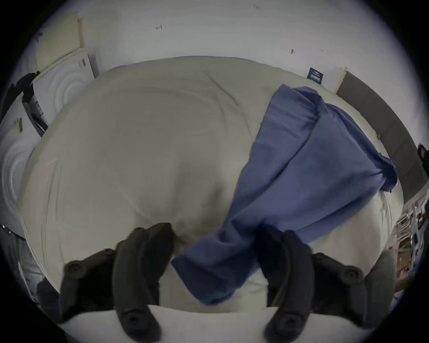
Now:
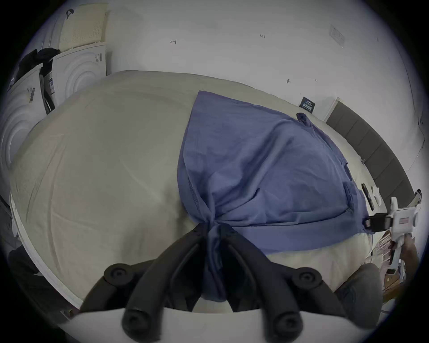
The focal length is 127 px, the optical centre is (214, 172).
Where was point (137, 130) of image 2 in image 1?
[133, 141]
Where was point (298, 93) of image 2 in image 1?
[305, 65]
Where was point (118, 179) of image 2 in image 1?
[124, 215]
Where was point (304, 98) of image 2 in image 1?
[311, 69]
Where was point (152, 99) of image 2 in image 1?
[145, 95]
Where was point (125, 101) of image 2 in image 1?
[115, 104]
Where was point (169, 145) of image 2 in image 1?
[177, 155]
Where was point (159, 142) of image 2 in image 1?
[163, 153]
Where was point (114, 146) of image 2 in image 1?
[110, 169]
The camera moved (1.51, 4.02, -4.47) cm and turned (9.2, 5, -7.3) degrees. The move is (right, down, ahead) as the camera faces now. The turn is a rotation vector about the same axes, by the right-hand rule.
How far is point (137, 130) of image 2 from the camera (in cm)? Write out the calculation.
Same point in image 1: (133, 141)
Lens distortion: too large to triangulate
Depth ≈ 19.8 cm
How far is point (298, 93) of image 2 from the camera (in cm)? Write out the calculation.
Same point in image 1: (305, 65)
Lens distortion: too large to triangulate
Depth ≈ 85.6 cm
